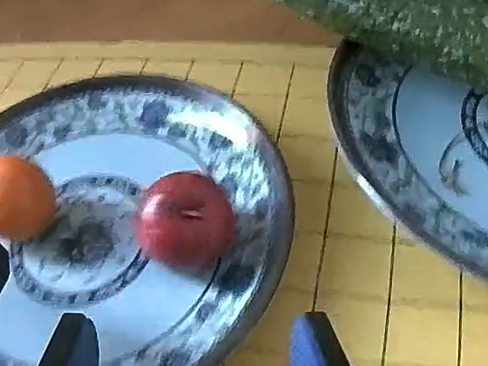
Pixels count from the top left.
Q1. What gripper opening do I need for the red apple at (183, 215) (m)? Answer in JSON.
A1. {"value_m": 0.030}

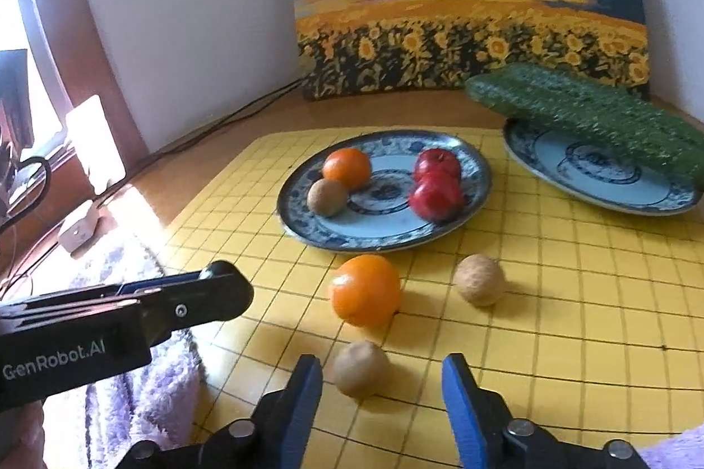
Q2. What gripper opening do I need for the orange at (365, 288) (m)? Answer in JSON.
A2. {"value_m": 0.032}

